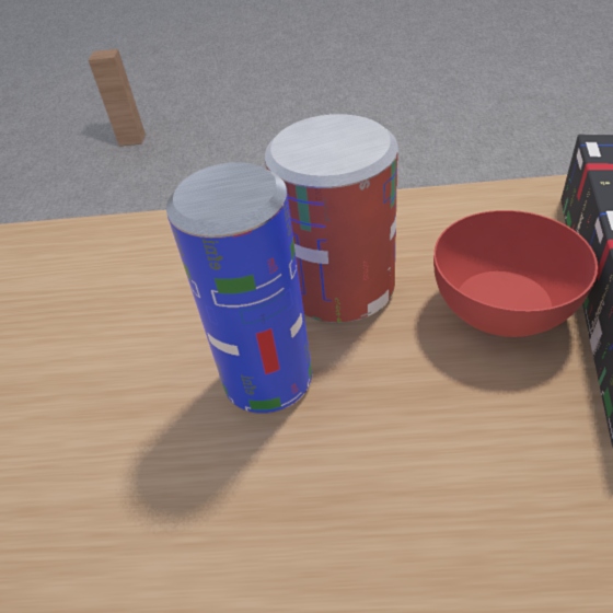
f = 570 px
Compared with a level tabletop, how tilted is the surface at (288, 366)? 90 degrees
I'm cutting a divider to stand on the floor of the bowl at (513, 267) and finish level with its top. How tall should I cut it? 37mm
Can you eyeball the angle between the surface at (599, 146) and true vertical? 90 degrees
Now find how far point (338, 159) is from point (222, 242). 100mm
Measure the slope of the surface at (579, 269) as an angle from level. 74 degrees
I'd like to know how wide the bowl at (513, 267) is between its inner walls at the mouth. 88mm
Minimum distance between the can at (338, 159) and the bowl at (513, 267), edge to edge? 24mm
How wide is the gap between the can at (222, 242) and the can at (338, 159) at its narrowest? 26mm
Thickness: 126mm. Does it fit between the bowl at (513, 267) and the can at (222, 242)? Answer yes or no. No
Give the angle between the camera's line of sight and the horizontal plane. 45 degrees
